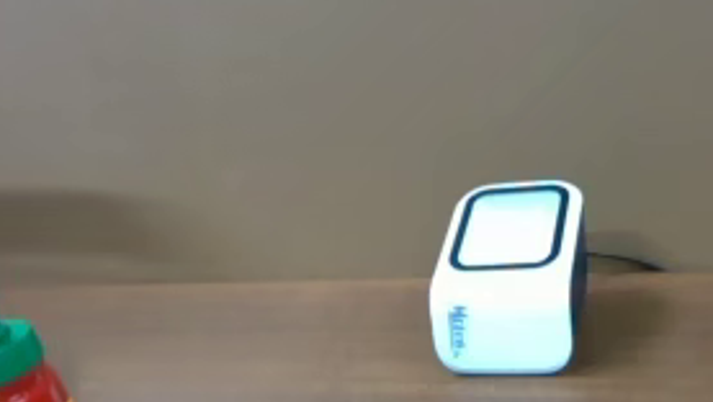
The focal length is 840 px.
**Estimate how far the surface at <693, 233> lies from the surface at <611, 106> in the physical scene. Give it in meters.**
About 0.112m, straight-line.

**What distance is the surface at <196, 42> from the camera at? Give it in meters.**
About 0.718m from the camera.

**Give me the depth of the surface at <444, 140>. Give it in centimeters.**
Estimated at 65.4cm.

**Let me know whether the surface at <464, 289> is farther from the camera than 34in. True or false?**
false

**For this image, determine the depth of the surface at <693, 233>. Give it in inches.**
Around 23.4in.

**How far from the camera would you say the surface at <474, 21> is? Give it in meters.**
Looks like 0.613m.

